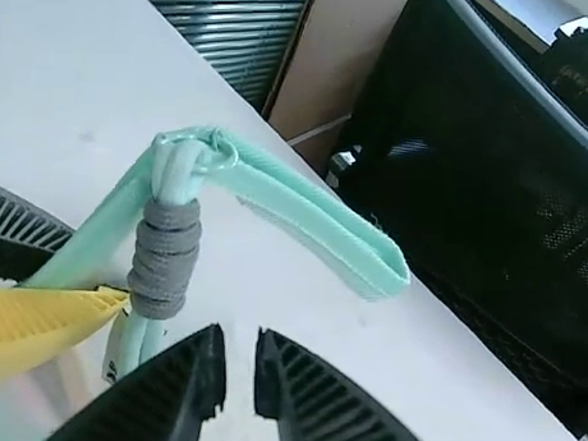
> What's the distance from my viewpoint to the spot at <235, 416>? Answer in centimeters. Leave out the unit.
36.8
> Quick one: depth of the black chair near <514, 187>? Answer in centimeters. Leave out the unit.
61.0
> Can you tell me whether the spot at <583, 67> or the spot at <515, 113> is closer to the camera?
spot at <515, 113>
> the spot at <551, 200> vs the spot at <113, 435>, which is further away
spot at <551, 200>
